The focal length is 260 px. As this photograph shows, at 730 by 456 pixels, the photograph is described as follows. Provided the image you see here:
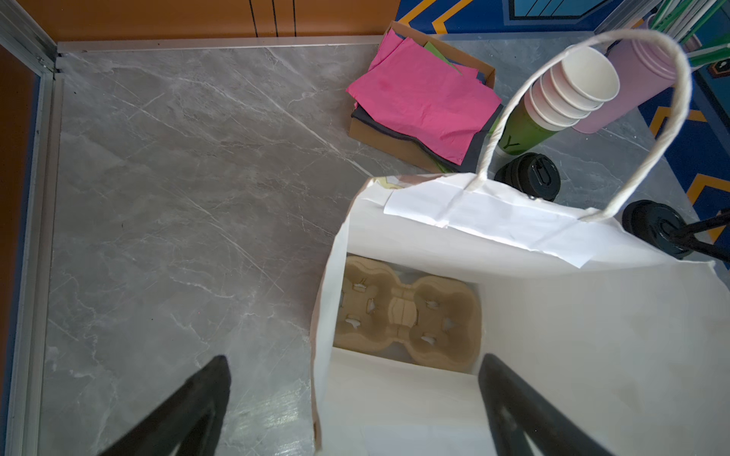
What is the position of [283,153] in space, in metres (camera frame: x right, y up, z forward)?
(-0.116, 0.105, 0.413)

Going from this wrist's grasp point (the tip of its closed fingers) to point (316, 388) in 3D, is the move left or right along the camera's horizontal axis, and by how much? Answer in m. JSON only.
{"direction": "left", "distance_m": 0.020}

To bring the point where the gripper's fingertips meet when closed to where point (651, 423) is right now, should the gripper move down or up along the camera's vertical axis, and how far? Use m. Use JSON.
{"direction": "down", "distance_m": 0.070}

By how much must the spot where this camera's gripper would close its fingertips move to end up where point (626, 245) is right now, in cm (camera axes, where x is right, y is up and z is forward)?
(17.5, 3.7, 7.0)

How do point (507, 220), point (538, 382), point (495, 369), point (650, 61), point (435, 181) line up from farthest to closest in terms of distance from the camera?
point (650, 61), point (538, 382), point (507, 220), point (435, 181), point (495, 369)

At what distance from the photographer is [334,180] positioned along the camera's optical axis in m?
0.41

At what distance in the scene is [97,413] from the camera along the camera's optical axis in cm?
29.0

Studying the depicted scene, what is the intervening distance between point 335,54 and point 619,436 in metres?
0.58

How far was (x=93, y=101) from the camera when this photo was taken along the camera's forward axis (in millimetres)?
386

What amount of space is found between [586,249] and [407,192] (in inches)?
5.53

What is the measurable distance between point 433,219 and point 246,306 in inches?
11.29

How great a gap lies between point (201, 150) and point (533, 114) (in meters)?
0.51

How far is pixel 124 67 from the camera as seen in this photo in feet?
1.34

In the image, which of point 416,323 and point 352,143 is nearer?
point 416,323

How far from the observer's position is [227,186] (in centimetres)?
38.4

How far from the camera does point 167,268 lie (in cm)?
34.1

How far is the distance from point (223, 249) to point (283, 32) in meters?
0.41

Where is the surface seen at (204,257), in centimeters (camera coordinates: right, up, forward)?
(-20.8, -4.4, 35.2)

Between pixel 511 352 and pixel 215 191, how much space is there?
0.43 metres

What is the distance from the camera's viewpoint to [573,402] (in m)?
0.21

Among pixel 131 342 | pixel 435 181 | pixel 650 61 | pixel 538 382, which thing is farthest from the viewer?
pixel 650 61

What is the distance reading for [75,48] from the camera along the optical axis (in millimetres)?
414

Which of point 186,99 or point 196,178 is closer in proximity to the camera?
point 196,178

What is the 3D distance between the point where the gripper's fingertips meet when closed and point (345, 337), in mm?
232

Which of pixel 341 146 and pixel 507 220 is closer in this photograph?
pixel 507 220

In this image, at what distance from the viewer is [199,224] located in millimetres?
363

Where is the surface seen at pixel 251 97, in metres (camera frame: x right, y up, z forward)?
(-0.175, 0.199, 0.432)
